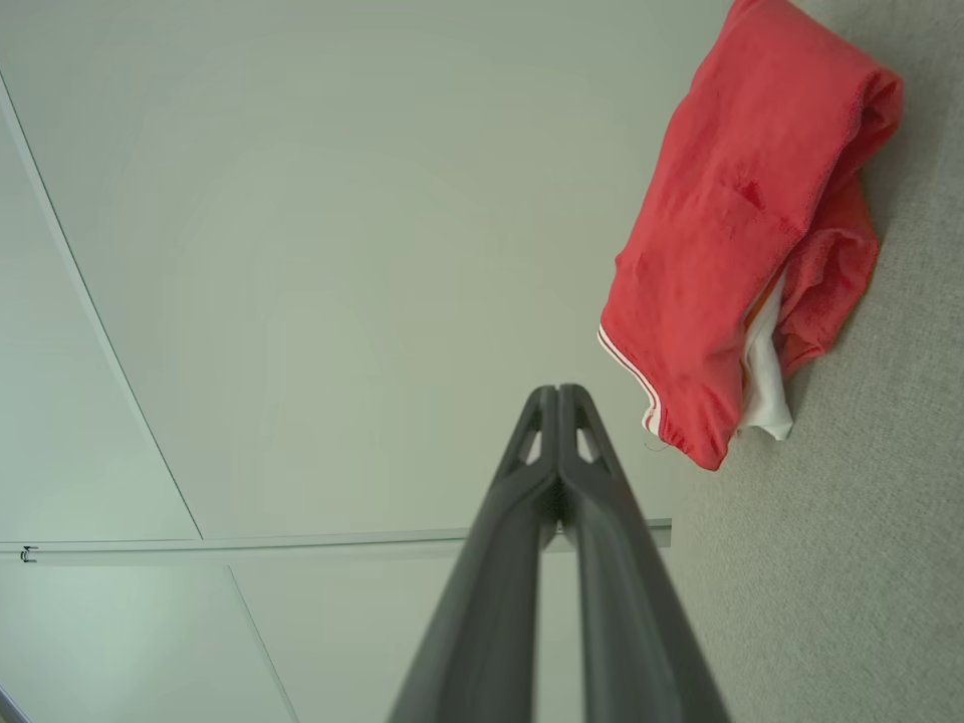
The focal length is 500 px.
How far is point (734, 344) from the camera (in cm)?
21.2
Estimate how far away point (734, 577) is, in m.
0.29
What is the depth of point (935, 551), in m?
0.15
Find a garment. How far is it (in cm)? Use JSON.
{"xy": [808, 83], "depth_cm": 16.6}
